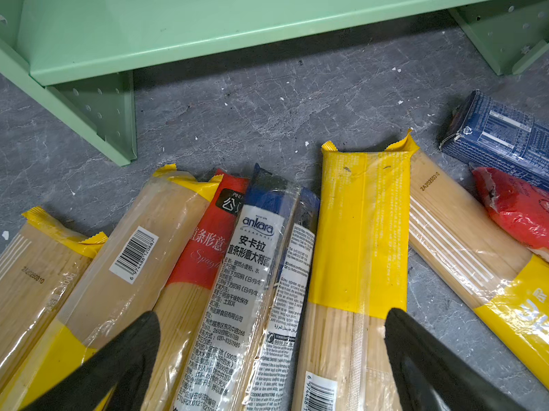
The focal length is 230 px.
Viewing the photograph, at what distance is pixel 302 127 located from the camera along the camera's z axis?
0.28 m

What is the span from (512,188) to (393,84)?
175mm

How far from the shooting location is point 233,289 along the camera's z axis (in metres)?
0.18

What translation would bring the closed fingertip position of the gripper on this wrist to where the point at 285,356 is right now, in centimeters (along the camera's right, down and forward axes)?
(1.0, 6.6, 9.3)

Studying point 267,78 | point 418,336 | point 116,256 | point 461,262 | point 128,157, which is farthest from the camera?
point 267,78

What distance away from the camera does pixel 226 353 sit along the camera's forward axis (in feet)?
0.56

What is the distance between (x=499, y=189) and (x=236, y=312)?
261mm

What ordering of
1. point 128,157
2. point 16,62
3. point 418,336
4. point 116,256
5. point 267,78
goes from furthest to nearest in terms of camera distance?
1. point 267,78
2. point 128,157
3. point 116,256
4. point 16,62
5. point 418,336

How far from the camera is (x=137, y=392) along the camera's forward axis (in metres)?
0.09

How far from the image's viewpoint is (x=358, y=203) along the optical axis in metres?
0.22

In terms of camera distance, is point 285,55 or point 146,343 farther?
point 285,55

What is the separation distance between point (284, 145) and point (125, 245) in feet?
0.61

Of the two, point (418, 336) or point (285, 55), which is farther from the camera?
point (285, 55)

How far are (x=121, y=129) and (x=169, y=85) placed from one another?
9.2 cm

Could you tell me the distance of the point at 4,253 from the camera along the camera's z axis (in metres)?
0.21

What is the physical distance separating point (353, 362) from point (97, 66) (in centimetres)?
26.9

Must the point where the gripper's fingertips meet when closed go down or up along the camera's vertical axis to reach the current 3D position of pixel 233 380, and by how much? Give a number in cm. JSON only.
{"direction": "down", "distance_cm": 6.7}

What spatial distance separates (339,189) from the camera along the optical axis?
0.22 meters

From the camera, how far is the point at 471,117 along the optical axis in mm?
248

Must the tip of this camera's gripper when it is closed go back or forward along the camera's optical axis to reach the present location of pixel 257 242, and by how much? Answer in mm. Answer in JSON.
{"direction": "forward", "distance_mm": 95}

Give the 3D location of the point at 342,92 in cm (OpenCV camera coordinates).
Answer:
(8.9, -13.9, 29.7)

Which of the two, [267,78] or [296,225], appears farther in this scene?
[267,78]

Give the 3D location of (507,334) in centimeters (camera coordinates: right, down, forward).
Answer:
(19.7, 10.2, 20.2)

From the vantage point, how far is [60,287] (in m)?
0.20

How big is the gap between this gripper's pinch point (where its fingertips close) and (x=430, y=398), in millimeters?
54

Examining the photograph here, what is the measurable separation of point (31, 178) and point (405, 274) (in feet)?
1.31

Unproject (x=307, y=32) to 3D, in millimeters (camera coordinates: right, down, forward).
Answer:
(25, -121, 166)
